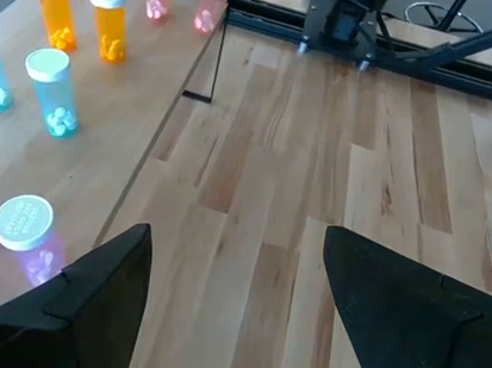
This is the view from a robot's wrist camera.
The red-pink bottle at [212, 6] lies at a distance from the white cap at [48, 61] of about 7.8 inches.
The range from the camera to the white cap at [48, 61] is 9.8 inches.
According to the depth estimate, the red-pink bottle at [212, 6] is 15.1 inches from the camera.
